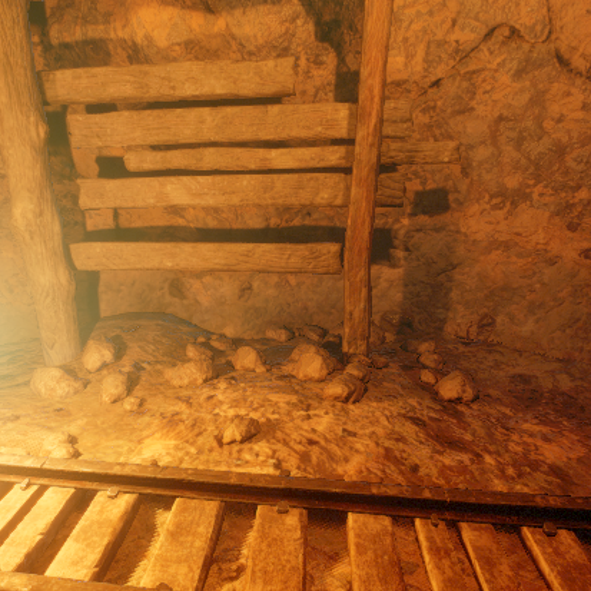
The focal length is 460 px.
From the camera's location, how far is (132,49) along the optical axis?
384cm

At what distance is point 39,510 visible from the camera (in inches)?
79.2

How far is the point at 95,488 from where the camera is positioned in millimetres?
2167

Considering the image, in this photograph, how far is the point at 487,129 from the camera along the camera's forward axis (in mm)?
3996

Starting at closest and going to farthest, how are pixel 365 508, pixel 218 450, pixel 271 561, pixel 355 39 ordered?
pixel 271 561
pixel 365 508
pixel 218 450
pixel 355 39

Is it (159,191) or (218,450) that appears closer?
(218,450)

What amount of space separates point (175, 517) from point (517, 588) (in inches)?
56.9

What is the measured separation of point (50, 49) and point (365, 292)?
131 inches

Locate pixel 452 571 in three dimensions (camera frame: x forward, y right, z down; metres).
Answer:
(1.84, 0.63, 1.12)

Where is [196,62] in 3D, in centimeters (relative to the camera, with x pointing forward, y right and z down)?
(351, -75, -171)

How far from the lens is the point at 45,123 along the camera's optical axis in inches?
137

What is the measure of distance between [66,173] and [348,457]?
3672mm

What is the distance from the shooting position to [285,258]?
12.7 feet

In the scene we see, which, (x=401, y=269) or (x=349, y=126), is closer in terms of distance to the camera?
(x=349, y=126)

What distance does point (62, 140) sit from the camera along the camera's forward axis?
4.18m

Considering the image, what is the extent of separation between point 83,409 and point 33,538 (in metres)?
1.44

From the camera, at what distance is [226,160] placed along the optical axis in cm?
370

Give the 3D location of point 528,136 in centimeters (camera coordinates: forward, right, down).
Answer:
(393, 178, -121)

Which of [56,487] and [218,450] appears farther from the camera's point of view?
[218,450]

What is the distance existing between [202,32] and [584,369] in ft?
12.9

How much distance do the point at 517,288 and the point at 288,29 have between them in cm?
276

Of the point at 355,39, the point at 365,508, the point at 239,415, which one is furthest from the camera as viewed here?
the point at 355,39

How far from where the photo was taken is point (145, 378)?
3654mm
